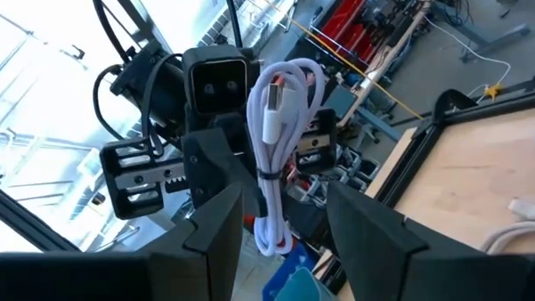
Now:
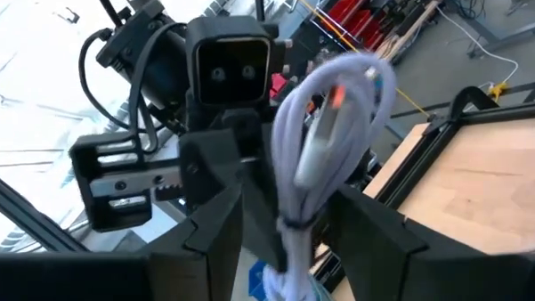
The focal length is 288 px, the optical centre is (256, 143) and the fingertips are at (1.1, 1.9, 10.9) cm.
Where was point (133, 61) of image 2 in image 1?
[141, 88]
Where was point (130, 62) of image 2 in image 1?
[137, 90]
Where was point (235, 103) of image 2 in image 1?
[223, 110]
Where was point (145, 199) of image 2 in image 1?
[157, 194]
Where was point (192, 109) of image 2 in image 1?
[190, 117]
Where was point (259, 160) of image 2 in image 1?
[246, 152]
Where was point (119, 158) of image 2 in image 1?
[135, 160]
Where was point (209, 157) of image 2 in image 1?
[206, 148]
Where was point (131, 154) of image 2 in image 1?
[144, 156]
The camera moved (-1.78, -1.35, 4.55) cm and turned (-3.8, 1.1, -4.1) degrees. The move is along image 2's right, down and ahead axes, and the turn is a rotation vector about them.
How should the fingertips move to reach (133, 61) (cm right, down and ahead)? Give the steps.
In image 1: (141, 88)
Lens distortion: small
Without the rotation = (141, 88) rotated by (3.8, -1.1, 4.1) degrees = (138, 59)
Parallax in x = 138 - 133 = 5 px, too small to triangulate
Depth ≈ 21.4 cm
Right of the camera = (x - centre x) × depth / focal length = (133 - 256) × 21.4 / 288 = -9.1 cm
Down from the camera = (y - centre y) × depth / focal length = (61 - 143) × 21.4 / 288 = -6.1 cm
Offset = (right, down, depth) - fingertips = (-9.1, -6.1, 21.4) - (1.1, 1.9, 10.9) = (-10.2, -8.0, 10.5) cm
Between the fingers? no
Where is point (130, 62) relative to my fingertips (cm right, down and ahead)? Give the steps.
In image 1: (137, 90)
Lens distortion: small
Without the rotation = (137, 90) rotated by (3.8, -1.1, 4.1) degrees = (133, 61)
Parallax in x = 133 - 130 = 3 px, too small to triangulate
Depth ≈ 21.3 cm
Right of the camera = (x - centre x) × depth / focal length = (130 - 256) × 21.3 / 288 = -9.3 cm
Down from the camera = (y - centre y) × depth / focal length = (62 - 143) × 21.3 / 288 = -6.0 cm
Offset = (right, down, depth) - fingertips = (-9.3, -6.0, 21.3) - (1.1, 1.9, 10.9) = (-10.4, -7.9, 10.4) cm
Between the fingers? no
